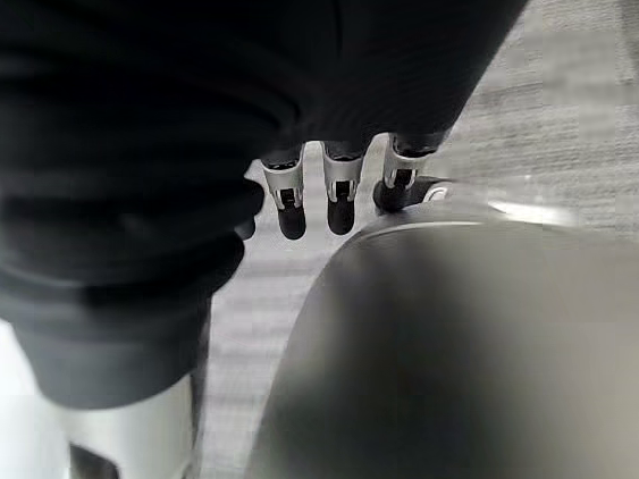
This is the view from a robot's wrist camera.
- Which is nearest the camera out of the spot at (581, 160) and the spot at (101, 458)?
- The spot at (101, 458)
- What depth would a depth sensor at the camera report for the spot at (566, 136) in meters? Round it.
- Approx. 0.57 m
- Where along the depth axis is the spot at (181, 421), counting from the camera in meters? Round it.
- Approx. 0.08 m
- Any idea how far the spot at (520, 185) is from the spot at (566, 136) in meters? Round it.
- Approx. 0.10 m
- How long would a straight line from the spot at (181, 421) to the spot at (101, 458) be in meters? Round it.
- Approx. 0.02 m
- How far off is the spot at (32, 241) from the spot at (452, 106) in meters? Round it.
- Approx. 0.09 m
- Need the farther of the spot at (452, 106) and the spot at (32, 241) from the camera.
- The spot at (452, 106)
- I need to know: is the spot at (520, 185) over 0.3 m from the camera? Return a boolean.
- True
